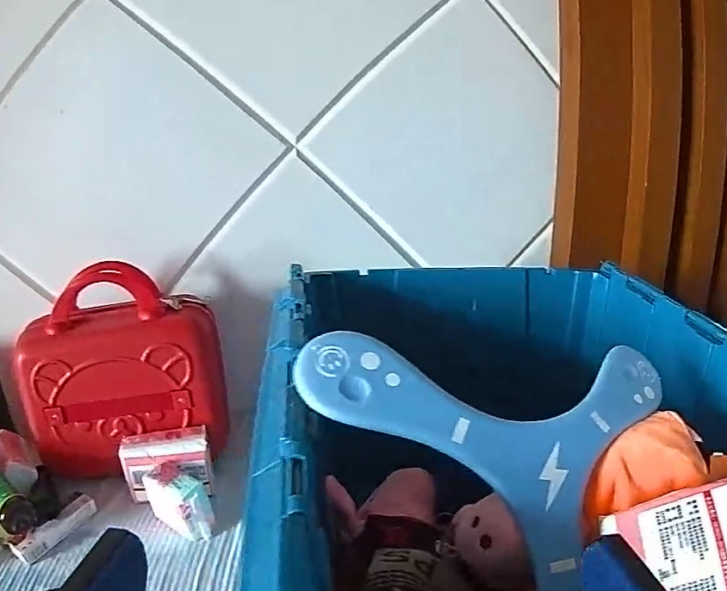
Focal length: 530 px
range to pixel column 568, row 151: 775 mm
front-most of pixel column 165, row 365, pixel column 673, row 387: pixel column 673, row 387
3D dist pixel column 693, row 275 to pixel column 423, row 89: 596 mm
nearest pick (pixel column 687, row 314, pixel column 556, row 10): pixel column 687, row 314
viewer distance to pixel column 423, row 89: 777 mm
